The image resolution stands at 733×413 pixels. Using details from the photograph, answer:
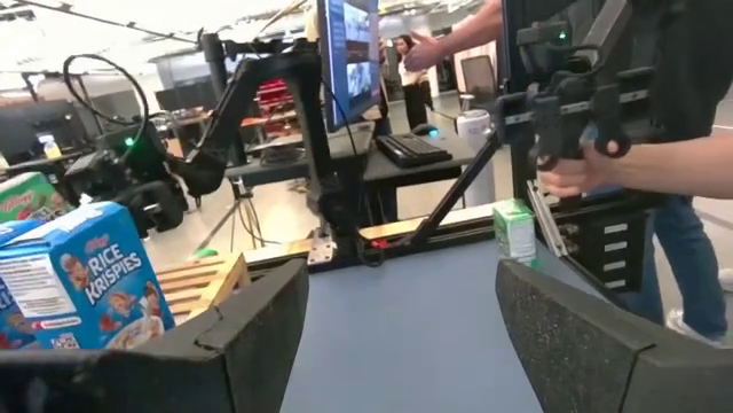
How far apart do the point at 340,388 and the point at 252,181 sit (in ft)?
2.683

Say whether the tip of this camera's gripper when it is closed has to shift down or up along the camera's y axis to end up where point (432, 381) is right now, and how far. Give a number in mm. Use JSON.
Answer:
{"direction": "down", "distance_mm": 181}

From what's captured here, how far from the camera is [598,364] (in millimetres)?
66

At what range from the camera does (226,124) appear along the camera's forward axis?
1.869 ft

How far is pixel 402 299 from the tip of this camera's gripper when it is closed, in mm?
501

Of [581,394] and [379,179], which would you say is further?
[379,179]

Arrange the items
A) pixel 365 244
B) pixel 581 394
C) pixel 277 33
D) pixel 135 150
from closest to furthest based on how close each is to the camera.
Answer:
pixel 581 394 → pixel 135 150 → pixel 365 244 → pixel 277 33

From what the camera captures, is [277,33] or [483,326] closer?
[483,326]

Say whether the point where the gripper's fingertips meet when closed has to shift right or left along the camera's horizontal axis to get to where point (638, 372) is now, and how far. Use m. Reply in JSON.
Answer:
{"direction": "right", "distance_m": 0.032}

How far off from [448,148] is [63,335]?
1102 mm

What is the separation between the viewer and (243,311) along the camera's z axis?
72mm

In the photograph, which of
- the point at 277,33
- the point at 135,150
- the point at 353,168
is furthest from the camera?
the point at 277,33

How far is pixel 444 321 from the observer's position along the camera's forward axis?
0.527 m

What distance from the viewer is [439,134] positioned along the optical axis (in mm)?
1435

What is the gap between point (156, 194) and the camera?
45.1 cm

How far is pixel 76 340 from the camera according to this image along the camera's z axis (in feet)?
0.764

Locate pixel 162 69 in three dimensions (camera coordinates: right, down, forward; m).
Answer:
(-2.803, -1.895, 4.962)

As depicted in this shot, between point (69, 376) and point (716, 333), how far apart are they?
1.877m

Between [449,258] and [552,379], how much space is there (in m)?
0.619

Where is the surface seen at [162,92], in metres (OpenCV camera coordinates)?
(-2.854, -1.614, 5.056)

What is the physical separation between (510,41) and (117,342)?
65.5 cm

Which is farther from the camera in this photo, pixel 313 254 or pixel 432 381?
pixel 313 254

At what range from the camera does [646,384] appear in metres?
0.056

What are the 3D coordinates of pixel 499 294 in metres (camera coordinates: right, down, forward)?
(0.037, 0.024, 0.104)

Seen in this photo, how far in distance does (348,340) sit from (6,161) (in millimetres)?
4509

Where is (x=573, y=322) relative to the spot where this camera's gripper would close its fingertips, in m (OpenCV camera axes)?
(0.030, 0.003, -0.038)

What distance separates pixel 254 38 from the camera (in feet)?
3.751
